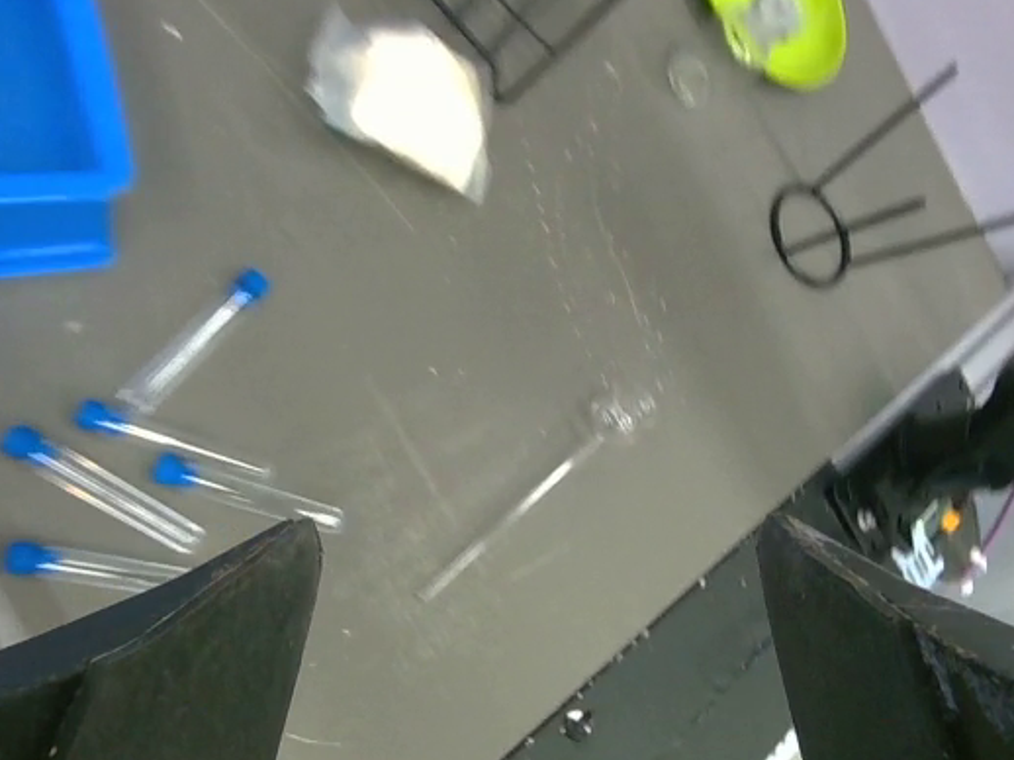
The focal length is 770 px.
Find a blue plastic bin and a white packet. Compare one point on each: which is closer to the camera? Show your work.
Blue plastic bin: at (18, 122), depth ≈ 33.1 cm
White packet: at (388, 85), depth ≈ 39.3 cm
Comparison: 33.1 < 39.3
Closer to the camera: blue plastic bin
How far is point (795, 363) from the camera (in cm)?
55.1
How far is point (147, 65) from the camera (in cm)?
36.6
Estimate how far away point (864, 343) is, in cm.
59.3
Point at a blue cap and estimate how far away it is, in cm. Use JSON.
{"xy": [26, 559], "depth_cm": 30.3}
